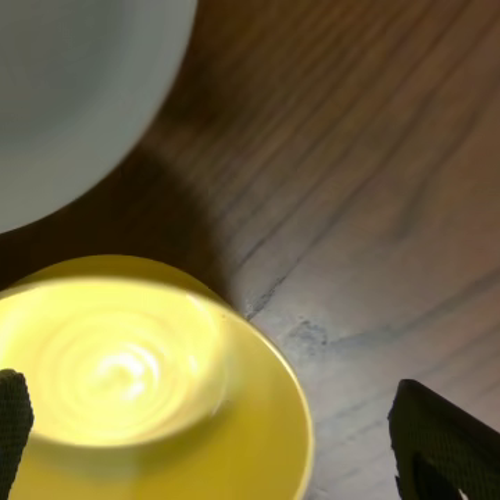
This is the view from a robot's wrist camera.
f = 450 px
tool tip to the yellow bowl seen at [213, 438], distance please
8.6cm
